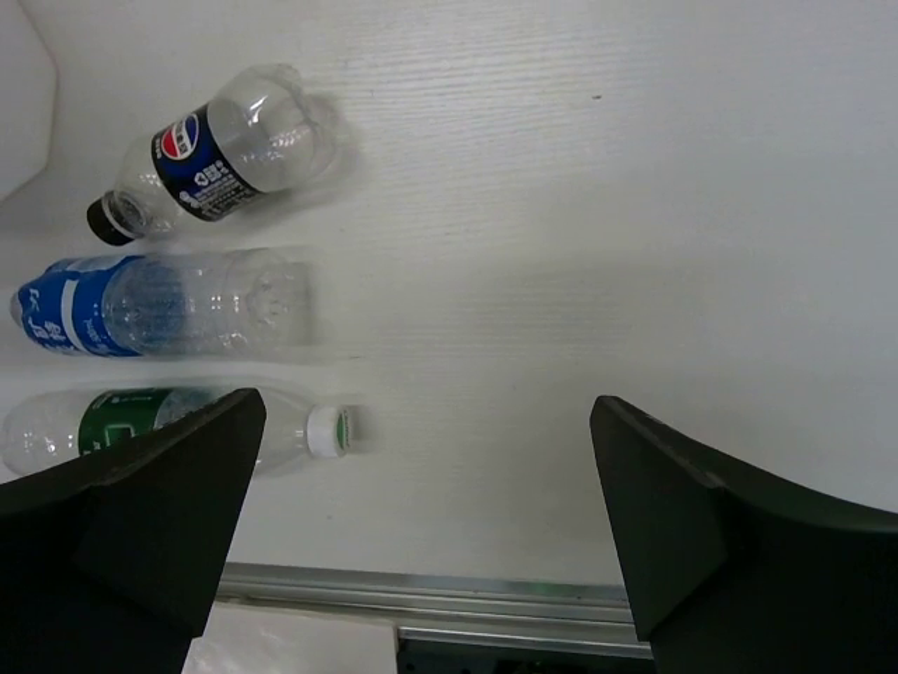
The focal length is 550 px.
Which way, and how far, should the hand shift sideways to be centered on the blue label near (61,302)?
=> 22.1 centimetres left, roughly.
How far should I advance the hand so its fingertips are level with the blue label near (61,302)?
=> The blue label near (61,302) is 13.7 centimetres ahead.
